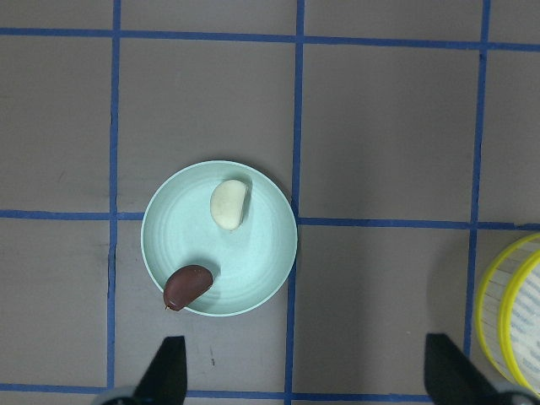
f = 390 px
I'm about to grab the cream bun @ 228,204. How wide is it? 0.042 m.
Where along the depth axis is the cream bun @ 228,204, counting from the camera? 0.484 m.
Measure the cream bun @ 228,204 for me, longest side. 0.062 m.
